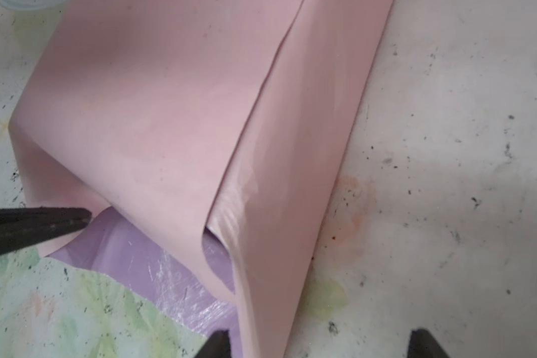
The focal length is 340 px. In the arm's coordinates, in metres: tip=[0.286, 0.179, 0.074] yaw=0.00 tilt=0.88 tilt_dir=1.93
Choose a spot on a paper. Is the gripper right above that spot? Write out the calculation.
Paper: at (180, 46)
Where the gripper would land: (372, 324)
Error right in the picture ≈ -0.050 m
Error up in the picture ≈ 0.098 m
Picture right, in the arm's axes = (cos(yaw), sin(yaw)) = (cos(0.00), sin(0.00)) = (1.000, 0.000)
Picture up, in the arm's axes = (-sin(yaw), cos(yaw)) = (0.000, 1.000)
Move = error right · picture right + error up · picture up = -0.050 · (1.000, 0.000) + 0.098 · (0.000, 1.000) = (-0.050, 0.098) m
Target = tip + move = (0.286, 0.179) + (-0.050, 0.098) = (0.236, 0.277) m
Length of the move = √((-0.050)² + 0.098²) = 0.110 m
Lined up (within 0.02 m)? 0.110 ≥ 0.02, so no
